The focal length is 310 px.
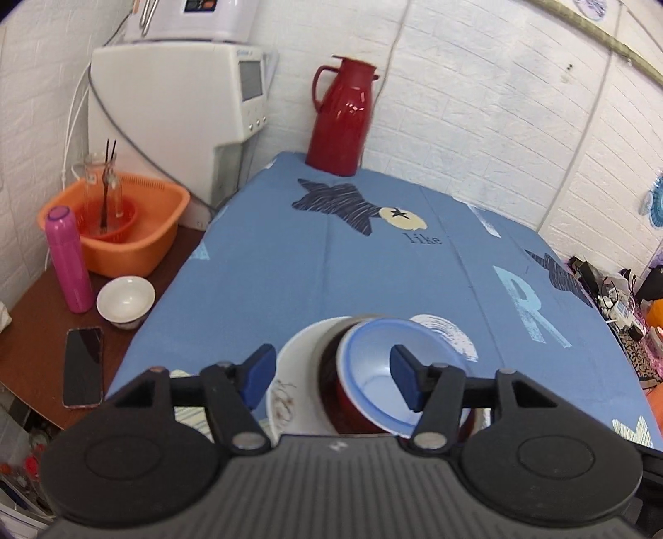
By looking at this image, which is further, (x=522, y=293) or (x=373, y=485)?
(x=522, y=293)

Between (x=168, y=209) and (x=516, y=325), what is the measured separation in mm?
759

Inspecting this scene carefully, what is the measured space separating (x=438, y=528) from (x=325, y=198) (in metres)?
0.603

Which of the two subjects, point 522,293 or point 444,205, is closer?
point 522,293

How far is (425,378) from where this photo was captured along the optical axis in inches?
4.11

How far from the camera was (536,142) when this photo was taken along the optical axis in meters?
0.759

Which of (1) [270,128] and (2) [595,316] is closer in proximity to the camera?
(2) [595,316]

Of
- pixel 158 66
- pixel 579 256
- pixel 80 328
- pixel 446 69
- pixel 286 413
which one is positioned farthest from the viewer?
pixel 579 256

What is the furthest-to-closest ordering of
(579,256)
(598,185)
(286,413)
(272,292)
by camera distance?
1. (579,256)
2. (598,185)
3. (272,292)
4. (286,413)

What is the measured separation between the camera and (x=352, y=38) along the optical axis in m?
0.632

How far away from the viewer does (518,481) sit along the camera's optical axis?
0.042 meters

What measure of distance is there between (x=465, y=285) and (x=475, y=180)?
0.519 m

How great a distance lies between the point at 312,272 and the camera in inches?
16.08

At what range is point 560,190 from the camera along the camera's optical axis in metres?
0.841

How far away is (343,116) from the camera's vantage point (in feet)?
2.193

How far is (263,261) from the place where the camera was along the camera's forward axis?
1.313 feet

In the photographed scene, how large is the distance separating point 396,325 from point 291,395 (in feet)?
0.325

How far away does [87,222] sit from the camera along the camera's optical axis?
513 millimetres

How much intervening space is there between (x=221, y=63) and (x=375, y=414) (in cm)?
64.5

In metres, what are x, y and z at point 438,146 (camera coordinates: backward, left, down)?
(-0.804, -0.276, -0.371)

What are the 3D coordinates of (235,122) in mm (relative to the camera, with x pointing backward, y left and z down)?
(-559, 221, -319)

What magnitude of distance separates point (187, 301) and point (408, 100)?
74.6 cm

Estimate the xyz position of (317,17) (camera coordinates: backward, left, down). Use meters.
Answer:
(-0.595, 0.065, -0.672)
